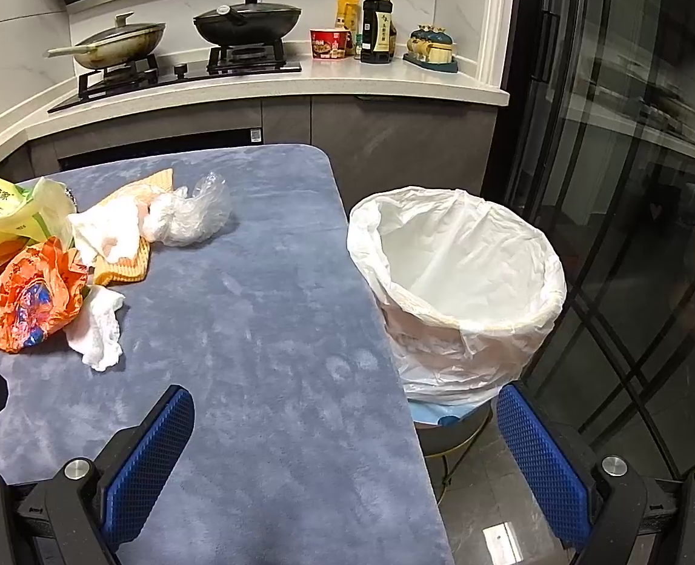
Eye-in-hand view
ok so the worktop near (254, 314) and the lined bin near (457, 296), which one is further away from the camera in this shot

the lined bin

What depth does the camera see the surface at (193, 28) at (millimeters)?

about 1063 mm

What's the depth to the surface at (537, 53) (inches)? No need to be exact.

about 31 in

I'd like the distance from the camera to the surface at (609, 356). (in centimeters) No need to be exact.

about 65 cm

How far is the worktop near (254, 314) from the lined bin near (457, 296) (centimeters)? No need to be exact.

about 35 cm

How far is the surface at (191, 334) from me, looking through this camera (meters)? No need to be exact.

about 0.28 m

